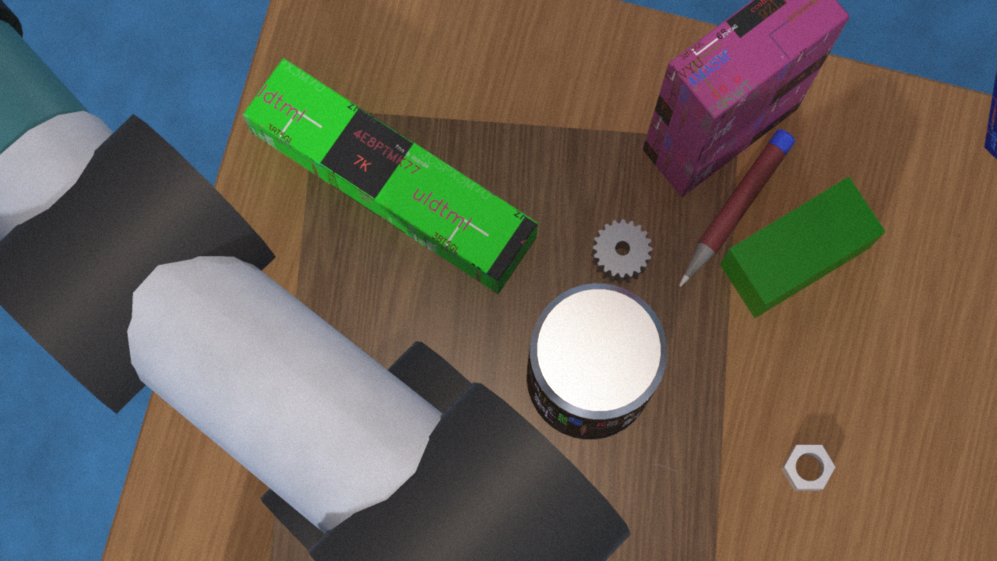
Q1. Guess how far the point at (622, 276) is from the lens. [inches]
A1. The z-distance from the camera to the point at (622, 276) is 43.7 inches.

Q2. If I drew a straight line from the gear at pixel (624, 241) to the nut at pixel (822, 462), how long would it be? [inches]
A2. Going straight from the gear at pixel (624, 241) to the nut at pixel (822, 462) covers 6.8 inches.

Q3. Give me the depth of the marker at pixel (740, 200). [inches]
A3. The range from the camera to the marker at pixel (740, 200) is 44.4 inches.

